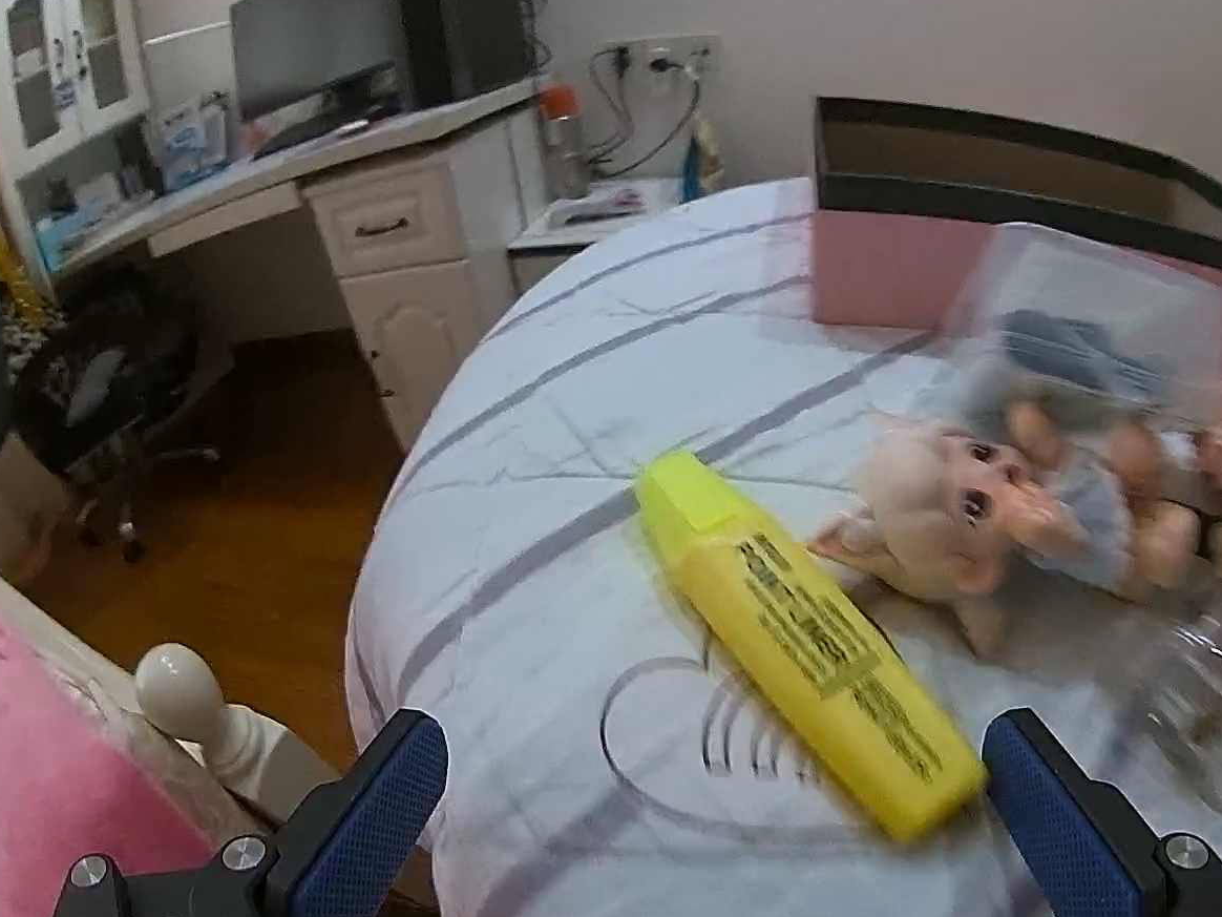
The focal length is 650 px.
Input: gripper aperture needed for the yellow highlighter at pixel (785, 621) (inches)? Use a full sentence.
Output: The width of the yellow highlighter at pixel (785, 621) is 1.0 inches.
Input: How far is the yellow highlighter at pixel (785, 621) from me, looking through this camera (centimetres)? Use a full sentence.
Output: The depth of the yellow highlighter at pixel (785, 621) is 12.2 centimetres.
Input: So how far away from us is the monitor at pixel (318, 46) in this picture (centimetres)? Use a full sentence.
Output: The z-distance from the camera to the monitor at pixel (318, 46) is 95.8 centimetres.
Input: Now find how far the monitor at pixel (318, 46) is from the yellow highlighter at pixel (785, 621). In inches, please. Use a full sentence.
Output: The actual distance between the yellow highlighter at pixel (785, 621) and the monitor at pixel (318, 46) is close to 65.0 inches.
